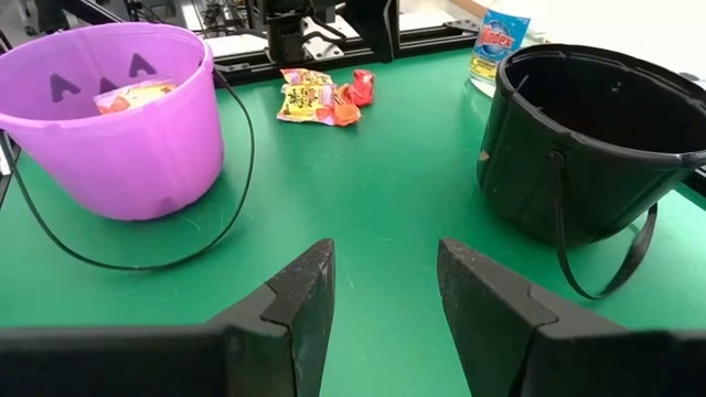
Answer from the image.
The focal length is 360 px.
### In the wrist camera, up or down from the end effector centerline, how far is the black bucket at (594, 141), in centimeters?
0.5 centimetres up

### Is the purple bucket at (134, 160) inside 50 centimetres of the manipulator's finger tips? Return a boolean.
true

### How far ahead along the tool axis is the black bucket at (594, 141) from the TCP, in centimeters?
14.8 centimetres

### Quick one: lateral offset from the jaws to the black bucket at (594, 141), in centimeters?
15.7 centimetres to the right

